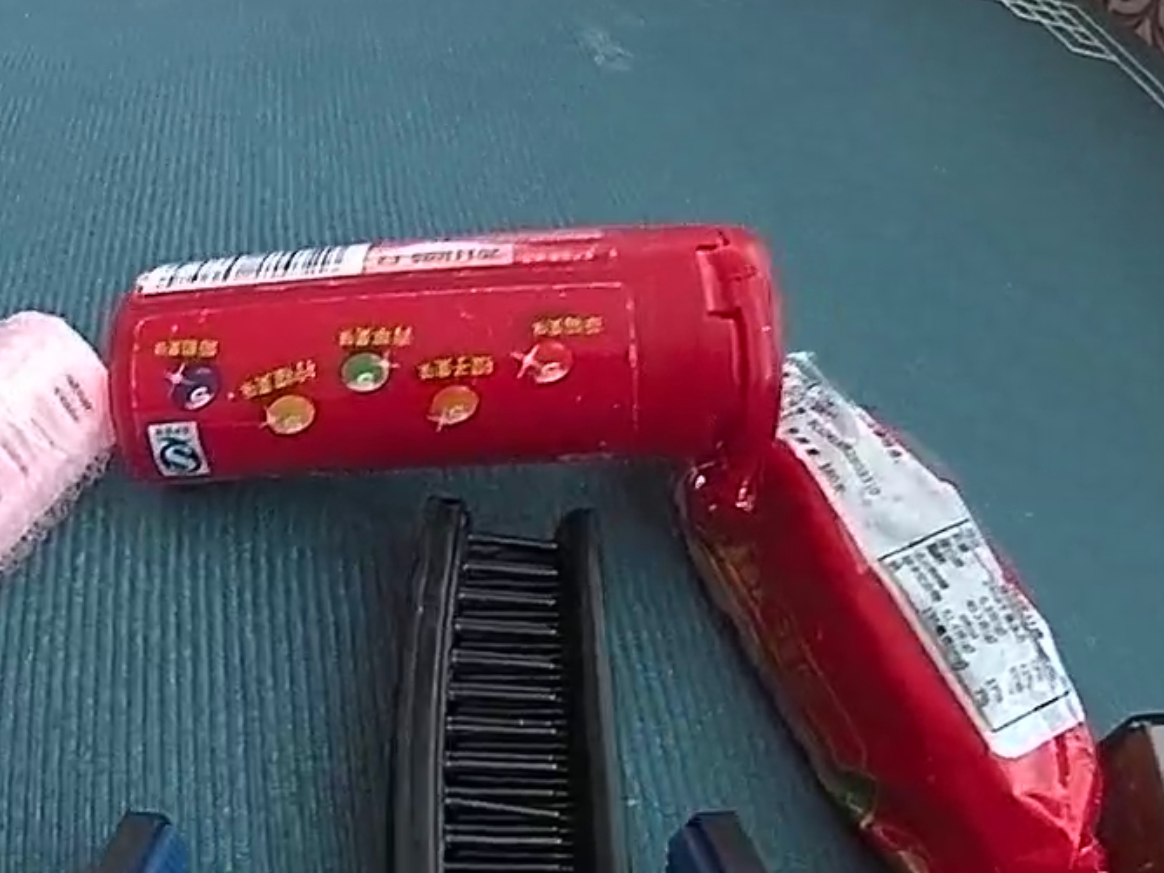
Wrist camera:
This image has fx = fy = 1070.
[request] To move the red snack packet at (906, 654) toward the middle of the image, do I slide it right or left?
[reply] left
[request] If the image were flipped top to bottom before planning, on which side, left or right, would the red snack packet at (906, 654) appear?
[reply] right
